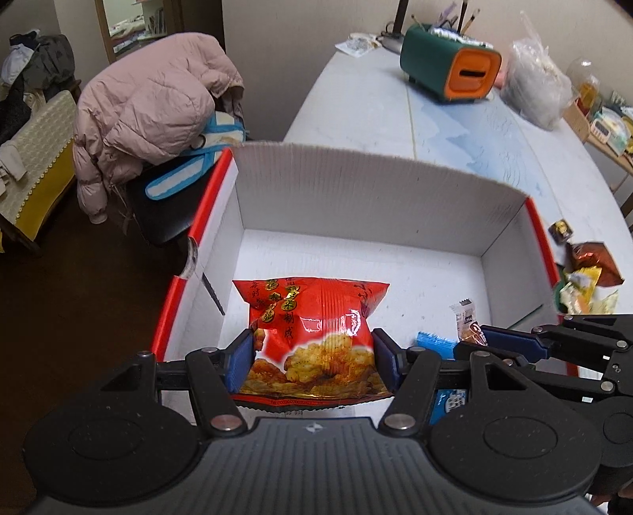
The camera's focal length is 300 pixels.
- At which pixel can you see any table, and how far away, in millimetres?
- [455, 130], 460 mm
- Find an open white box. Give the pixel, then the depth in millimetres.
- [356, 189], 255 mm
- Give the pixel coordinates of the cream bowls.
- cream bowls not visible
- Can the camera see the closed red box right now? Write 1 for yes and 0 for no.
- 0
